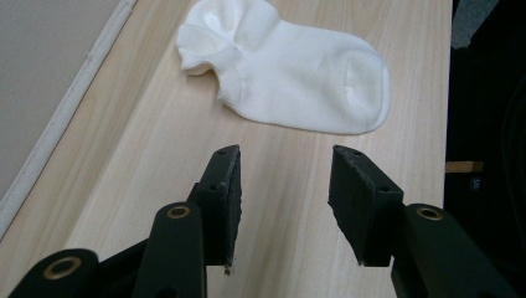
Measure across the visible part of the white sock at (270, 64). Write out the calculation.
Physical size ≈ 15.5 cm
Edge pixels: (179, 29), (388, 111)
Size in the image = √((388 − 179)² + (111 − 29)²) = 225 px
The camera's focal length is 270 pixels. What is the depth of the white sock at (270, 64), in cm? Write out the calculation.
Distance = focal length × physical size ÷ size in the image = 270 × 15.5 ÷ 225 = 18.6 cm
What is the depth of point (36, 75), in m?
0.148
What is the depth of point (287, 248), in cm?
15.4
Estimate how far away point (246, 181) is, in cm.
16.6
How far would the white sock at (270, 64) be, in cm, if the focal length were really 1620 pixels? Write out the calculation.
Distance = focal length × physical size ÷ size in the image = 1620 × 15.5 ÷ 225 = 111.6 cm
